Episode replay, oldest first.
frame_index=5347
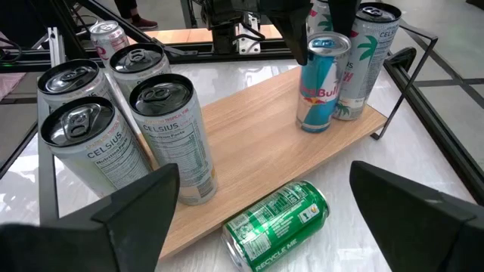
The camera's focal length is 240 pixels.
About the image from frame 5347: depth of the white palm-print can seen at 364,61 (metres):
0.296
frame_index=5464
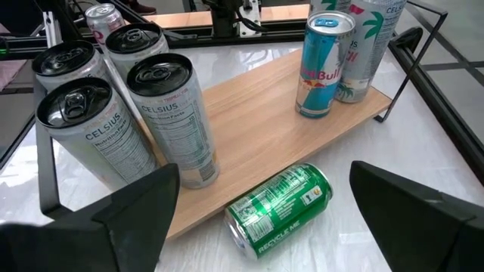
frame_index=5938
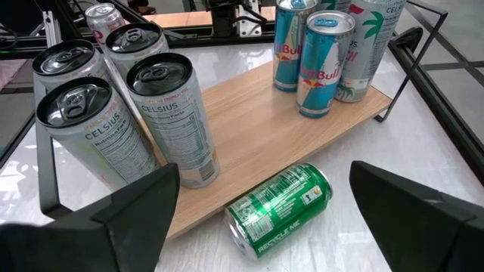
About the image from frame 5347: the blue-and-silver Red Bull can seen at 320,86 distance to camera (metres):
0.296
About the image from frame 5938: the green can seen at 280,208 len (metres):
0.125
